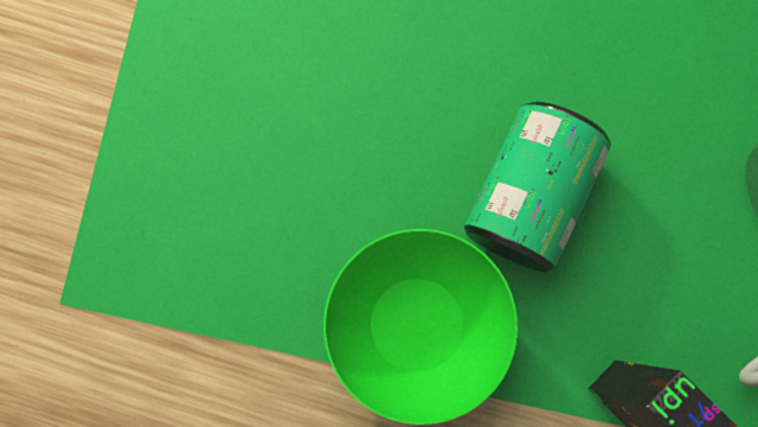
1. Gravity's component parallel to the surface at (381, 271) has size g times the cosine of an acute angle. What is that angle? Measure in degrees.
38 deg
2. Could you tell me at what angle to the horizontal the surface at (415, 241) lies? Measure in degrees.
65 deg
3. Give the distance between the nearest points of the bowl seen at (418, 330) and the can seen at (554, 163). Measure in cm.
0.9 cm
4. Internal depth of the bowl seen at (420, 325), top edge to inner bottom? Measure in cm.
5.5 cm
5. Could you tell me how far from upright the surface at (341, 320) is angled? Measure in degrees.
31 deg
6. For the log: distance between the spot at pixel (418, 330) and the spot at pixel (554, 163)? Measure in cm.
16.7 cm
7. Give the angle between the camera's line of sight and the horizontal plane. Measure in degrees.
83 deg
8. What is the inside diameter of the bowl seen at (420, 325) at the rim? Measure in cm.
13.6 cm
